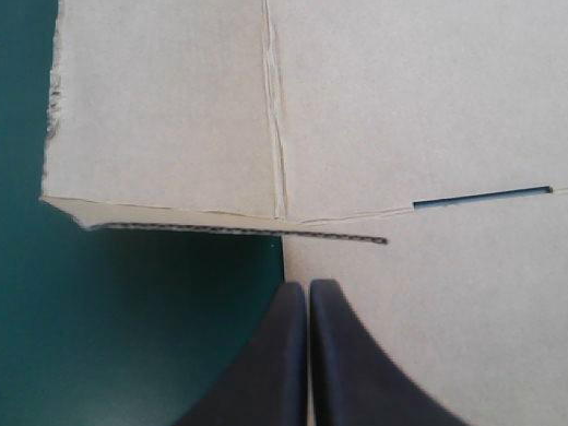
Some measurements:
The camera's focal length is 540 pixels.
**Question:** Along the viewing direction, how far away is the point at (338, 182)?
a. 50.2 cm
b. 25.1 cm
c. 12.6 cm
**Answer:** b

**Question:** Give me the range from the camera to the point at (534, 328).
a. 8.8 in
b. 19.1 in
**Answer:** a

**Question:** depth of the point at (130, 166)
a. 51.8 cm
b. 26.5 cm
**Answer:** b

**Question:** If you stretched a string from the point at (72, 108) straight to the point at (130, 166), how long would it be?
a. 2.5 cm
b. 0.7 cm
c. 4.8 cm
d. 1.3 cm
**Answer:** c

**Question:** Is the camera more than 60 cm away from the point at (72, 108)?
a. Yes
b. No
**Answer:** b

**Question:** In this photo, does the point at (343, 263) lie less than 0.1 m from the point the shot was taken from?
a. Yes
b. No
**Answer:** b

